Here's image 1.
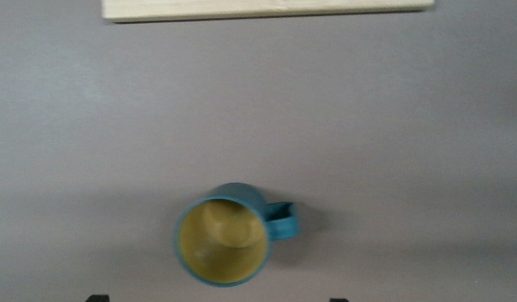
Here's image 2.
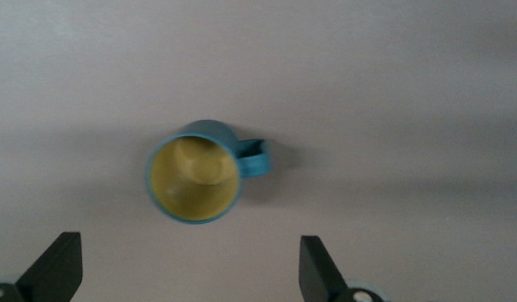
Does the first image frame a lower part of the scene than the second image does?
no
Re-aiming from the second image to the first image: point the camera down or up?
up
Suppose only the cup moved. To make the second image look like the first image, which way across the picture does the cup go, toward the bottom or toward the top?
toward the bottom
